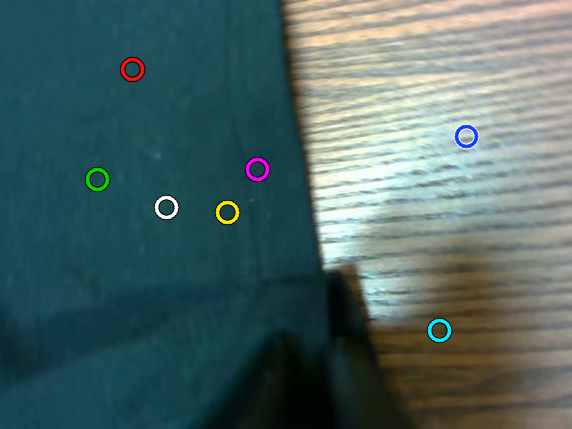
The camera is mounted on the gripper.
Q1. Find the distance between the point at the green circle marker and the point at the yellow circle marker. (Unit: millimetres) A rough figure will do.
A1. Around 49 millimetres.

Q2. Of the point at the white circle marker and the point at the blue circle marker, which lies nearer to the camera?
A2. Pretty sure it's the point at the blue circle marker.

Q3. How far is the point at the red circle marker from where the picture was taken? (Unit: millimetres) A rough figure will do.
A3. 134 millimetres.

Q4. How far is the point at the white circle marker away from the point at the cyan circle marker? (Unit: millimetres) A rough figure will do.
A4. That's roughly 89 millimetres.

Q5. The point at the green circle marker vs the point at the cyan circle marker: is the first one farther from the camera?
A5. yes

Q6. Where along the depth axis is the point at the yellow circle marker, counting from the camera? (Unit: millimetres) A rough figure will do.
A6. Depth: 120 millimetres.

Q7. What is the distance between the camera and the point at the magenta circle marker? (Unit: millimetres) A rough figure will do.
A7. Approximately 119 millimetres.

